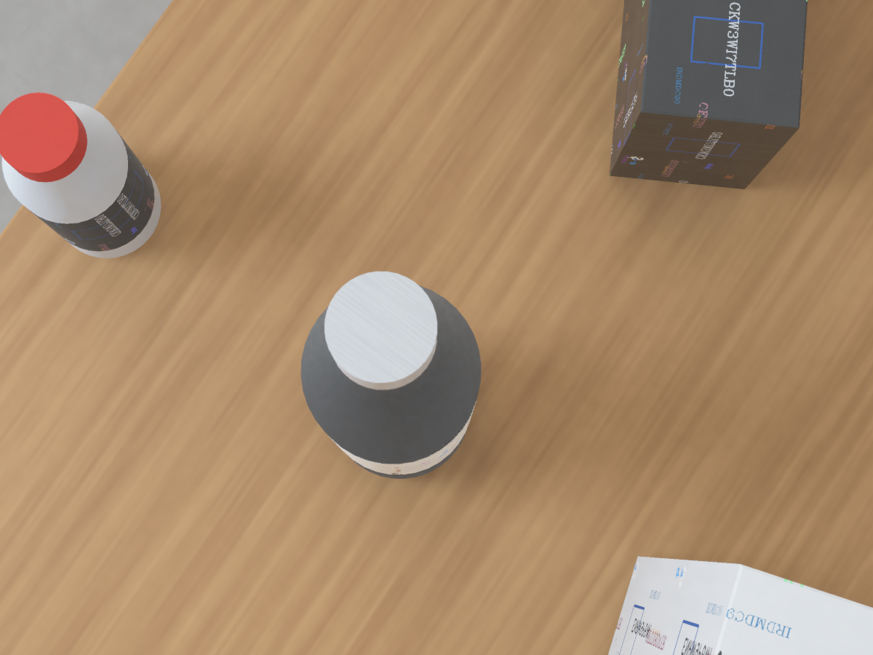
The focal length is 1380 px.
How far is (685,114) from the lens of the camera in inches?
20.39

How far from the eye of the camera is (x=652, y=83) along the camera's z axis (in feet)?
1.704

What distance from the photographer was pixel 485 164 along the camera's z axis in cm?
61.1

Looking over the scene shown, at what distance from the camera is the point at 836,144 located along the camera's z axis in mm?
612

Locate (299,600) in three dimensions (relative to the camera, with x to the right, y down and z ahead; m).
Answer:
(-0.058, 0.115, 0.581)

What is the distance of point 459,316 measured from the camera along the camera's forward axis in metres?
0.456

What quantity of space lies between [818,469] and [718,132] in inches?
6.20

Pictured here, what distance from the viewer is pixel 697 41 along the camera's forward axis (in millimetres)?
522

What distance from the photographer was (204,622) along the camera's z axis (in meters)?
0.580

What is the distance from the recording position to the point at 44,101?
0.498 m

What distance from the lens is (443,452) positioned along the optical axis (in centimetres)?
50.3

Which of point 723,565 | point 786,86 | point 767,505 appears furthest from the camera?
point 767,505

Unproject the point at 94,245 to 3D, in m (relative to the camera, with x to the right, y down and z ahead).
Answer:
(-0.143, -0.034, 0.577)

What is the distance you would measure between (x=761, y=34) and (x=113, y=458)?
0.318 m

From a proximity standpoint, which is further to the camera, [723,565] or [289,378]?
[289,378]

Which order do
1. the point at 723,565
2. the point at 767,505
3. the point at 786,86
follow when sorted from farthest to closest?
the point at 767,505, the point at 786,86, the point at 723,565

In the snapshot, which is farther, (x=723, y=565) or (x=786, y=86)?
(x=786, y=86)

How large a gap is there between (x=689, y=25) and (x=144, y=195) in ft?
0.757

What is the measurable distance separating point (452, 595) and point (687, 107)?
224mm

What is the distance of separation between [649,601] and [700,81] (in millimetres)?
197

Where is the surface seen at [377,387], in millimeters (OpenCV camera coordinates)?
(-16, 16, 375)

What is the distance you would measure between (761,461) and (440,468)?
13.8 centimetres
